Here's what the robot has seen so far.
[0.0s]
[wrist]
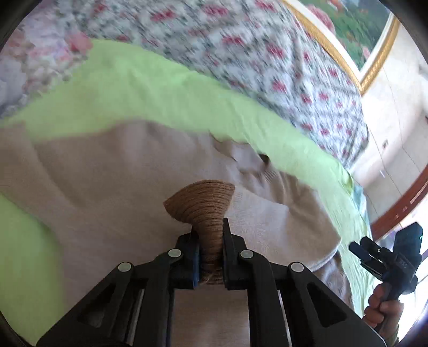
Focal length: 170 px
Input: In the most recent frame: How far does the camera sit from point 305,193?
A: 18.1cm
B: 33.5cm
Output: B: 33.5cm
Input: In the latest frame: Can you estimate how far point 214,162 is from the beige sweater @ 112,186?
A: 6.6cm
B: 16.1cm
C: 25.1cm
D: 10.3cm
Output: B: 16.1cm
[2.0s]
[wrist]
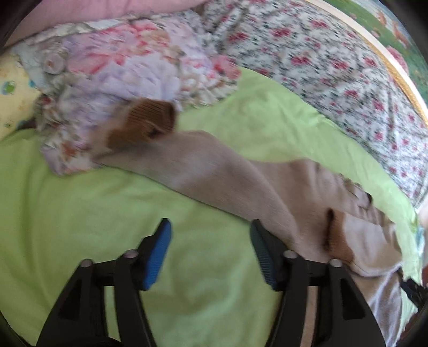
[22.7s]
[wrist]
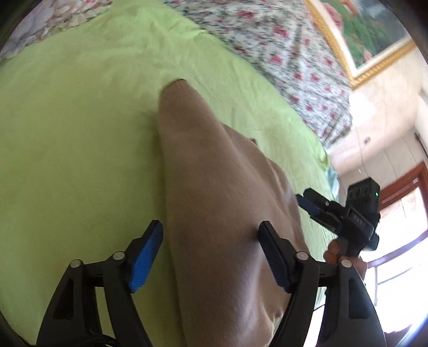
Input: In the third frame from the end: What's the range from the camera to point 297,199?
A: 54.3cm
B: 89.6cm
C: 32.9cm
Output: C: 32.9cm
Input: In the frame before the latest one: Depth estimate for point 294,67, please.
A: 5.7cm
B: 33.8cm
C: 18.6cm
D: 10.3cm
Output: B: 33.8cm
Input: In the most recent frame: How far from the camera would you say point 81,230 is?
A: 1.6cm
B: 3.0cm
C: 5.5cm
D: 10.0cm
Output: D: 10.0cm
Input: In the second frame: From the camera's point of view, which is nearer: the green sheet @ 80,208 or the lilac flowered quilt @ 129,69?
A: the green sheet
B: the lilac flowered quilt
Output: A: the green sheet
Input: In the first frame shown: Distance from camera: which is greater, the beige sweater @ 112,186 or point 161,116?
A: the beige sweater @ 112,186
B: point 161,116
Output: B: point 161,116
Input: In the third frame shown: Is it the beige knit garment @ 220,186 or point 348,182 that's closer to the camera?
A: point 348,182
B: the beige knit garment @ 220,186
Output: B: the beige knit garment @ 220,186
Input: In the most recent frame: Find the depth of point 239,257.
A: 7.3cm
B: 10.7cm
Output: B: 10.7cm
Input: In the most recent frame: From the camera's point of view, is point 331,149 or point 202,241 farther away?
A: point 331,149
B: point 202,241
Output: A: point 331,149
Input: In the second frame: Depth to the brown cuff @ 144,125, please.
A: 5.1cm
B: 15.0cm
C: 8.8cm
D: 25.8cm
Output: B: 15.0cm
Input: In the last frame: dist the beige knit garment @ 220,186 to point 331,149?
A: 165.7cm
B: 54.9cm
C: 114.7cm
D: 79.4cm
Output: C: 114.7cm
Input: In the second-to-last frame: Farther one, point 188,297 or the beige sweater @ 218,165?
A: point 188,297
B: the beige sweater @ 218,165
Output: B: the beige sweater @ 218,165
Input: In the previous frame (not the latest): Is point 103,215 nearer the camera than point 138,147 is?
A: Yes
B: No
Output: A: Yes
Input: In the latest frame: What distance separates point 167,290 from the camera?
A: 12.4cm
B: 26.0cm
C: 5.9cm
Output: A: 12.4cm
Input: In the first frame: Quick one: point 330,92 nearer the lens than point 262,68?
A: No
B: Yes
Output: A: No
